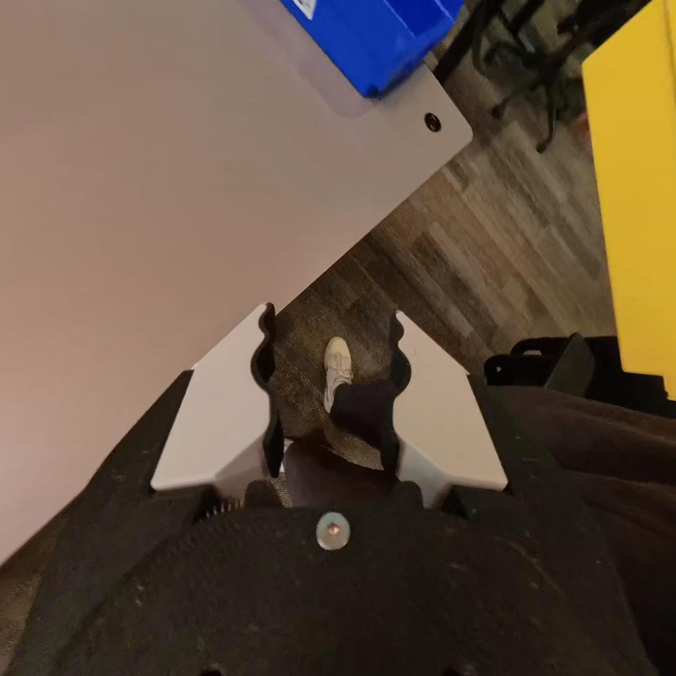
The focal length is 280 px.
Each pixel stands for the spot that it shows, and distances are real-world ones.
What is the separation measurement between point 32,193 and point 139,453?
1.104 ft

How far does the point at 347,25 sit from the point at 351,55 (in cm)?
2.9

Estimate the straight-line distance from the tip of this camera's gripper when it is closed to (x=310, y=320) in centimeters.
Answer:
94.0

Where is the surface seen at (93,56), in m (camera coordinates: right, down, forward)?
(-0.251, -0.290, 0.292)

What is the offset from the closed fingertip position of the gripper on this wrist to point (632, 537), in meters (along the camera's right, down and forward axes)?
(0.195, 0.147, 0.035)

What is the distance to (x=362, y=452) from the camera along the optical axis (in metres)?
1.08

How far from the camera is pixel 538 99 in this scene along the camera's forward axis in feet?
6.26

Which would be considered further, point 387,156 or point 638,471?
point 387,156

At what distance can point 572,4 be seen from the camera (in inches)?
90.37

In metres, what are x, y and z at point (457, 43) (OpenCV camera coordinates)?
(0.549, -1.359, 1.307)

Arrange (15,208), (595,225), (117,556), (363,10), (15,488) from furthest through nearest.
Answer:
1. (595,225)
2. (363,10)
3. (15,208)
4. (15,488)
5. (117,556)

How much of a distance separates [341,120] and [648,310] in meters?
0.41

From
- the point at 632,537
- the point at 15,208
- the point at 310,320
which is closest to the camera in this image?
the point at 632,537

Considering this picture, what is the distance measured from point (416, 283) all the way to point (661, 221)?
1120 millimetres

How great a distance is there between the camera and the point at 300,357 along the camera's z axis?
1.05 m

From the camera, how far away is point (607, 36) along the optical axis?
134.4cm

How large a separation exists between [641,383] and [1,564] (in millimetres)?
989

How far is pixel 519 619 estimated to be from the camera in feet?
0.13

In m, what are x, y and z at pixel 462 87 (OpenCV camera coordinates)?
(0.711, -1.435, 1.625)

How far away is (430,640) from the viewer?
1.54 inches

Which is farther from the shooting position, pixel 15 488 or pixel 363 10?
pixel 363 10

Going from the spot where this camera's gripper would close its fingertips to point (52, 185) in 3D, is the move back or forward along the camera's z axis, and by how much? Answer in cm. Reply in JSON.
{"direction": "forward", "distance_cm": 11.0}

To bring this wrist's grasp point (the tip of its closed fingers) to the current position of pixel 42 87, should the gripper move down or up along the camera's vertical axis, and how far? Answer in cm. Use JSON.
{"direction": "up", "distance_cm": 22.5}

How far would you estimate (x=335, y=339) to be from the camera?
3.518 feet

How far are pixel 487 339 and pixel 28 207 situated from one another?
5.065 ft

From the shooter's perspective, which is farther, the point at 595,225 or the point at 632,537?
the point at 595,225

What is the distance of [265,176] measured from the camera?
0.34 m
